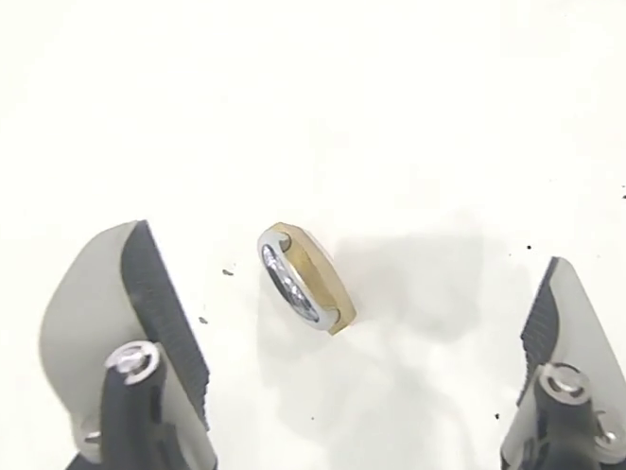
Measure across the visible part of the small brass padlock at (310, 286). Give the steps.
Real size ≈ 4.5 cm
Opposite edges: (272, 225), (339, 331)
Apparent size = √((339 - 272)² + (331 - 225)²) = 125 px
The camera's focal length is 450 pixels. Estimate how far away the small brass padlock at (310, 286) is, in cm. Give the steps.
Distance = focal length · real size / apparent size = 450 · 4.5 / 125 = 16.2 cm
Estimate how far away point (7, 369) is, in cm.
20.5
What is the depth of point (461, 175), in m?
0.19
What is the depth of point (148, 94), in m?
0.20
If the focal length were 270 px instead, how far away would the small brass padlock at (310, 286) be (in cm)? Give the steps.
Distance = focal length · real size / apparent size = 270 · 4.5 / 125 = 9.7 cm
